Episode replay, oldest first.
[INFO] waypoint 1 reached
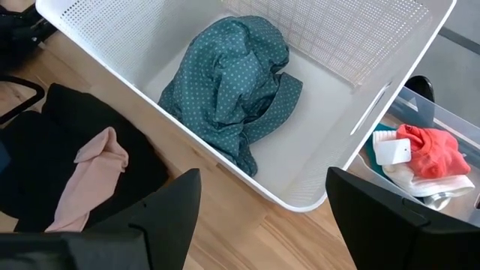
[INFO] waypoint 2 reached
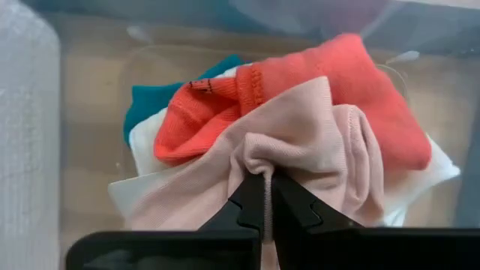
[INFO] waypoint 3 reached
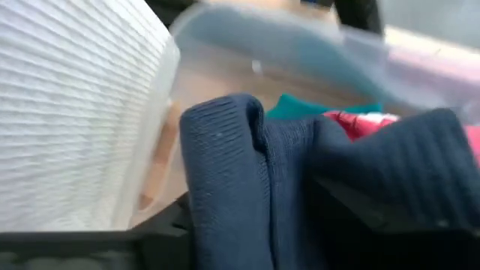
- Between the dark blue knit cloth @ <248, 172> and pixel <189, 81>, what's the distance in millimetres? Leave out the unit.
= 123
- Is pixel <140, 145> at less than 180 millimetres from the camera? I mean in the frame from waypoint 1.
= No.
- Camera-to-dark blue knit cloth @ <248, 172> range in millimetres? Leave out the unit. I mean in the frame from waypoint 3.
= 75
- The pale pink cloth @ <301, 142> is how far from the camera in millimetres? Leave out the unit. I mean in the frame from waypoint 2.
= 90
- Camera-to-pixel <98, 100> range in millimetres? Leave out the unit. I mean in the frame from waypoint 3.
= 106
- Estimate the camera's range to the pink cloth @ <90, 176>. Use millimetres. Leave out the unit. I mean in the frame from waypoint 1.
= 356
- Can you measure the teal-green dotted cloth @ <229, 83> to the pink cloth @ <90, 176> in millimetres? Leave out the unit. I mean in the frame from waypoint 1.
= 247
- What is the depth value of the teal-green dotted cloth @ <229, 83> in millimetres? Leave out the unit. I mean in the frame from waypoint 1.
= 330
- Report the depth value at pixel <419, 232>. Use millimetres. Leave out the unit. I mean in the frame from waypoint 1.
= 57
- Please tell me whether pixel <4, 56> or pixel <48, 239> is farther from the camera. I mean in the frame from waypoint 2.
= pixel <48, 239>
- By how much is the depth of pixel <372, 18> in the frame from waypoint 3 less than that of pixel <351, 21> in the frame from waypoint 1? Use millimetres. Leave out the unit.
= 232
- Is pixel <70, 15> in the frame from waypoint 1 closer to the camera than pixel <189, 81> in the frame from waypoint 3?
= No.
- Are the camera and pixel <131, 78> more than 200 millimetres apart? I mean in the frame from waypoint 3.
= No.
